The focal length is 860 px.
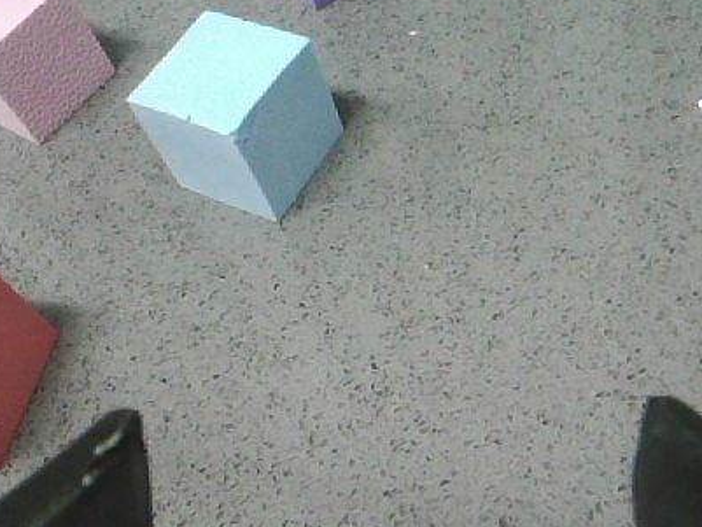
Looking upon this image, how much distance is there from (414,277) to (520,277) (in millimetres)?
44

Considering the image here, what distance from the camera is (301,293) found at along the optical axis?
370 mm

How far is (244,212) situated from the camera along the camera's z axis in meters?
0.401

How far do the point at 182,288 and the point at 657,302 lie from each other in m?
0.200

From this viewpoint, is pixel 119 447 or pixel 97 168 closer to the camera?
pixel 119 447

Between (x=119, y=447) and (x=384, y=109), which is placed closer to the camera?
(x=119, y=447)

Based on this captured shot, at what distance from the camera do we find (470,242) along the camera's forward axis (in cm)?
36.4

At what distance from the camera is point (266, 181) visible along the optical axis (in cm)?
37.4

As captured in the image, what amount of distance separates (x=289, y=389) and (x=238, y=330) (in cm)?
3.8

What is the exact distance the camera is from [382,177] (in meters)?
0.394

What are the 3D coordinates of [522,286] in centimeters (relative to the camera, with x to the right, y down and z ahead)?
(7.0, 0.9, 34.7)

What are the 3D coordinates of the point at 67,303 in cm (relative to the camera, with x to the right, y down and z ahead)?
(-12.7, 1.8, 39.5)

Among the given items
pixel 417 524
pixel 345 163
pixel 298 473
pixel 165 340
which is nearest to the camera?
pixel 417 524

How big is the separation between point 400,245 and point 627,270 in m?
0.095

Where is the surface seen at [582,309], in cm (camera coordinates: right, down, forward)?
(9.1, 1.8, 33.5)

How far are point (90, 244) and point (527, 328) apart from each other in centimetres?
20.8

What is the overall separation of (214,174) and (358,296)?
86 mm

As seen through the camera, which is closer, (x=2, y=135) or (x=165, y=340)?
(x=165, y=340)

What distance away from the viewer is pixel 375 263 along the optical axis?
37.0 cm

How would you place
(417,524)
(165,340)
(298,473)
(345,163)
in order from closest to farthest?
(417,524) → (298,473) → (165,340) → (345,163)

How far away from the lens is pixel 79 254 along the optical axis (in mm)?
409

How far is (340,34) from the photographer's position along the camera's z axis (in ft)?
1.490

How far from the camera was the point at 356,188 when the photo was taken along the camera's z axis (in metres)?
0.394
